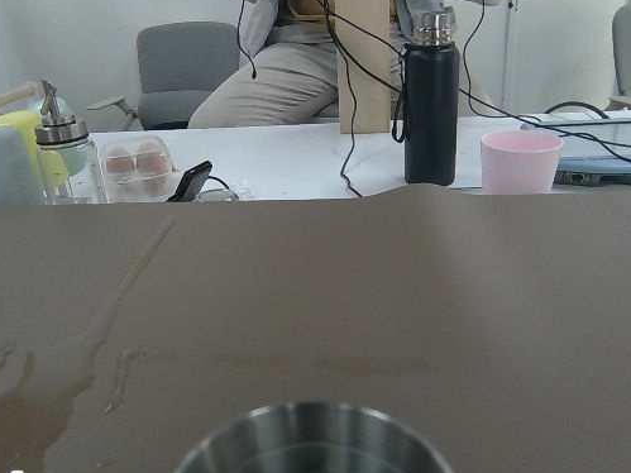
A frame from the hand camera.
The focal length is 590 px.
Work out how far pixel 336,42 is from the camera's viewpoint. Use inches. Just the number. Answer: 41
Looking at this photo, what's the depth of pixel 225,347, in inches? Just the number. Answer: 13
Pixel 539,296 or pixel 214,118: which one is nearer the camera? Answer: pixel 539,296
Along the camera's optical axis, how much farther is pixel 401,134 than pixel 366,280, in inches? Just the number. Answer: 17
How far is pixel 163,440 from where the picture was taken, in inches? Just the number. Answer: 10
What's the length of the vector from pixel 163,440 to pixel 366,280, in inches? Just the number. Answer: 7
What's the length of the vector from pixel 336,42 to pixel 225,347, in inches? Just the number. Answer: 32
Pixel 401,134 to pixel 539,296, how far, in inches? Just the number. Answer: 20
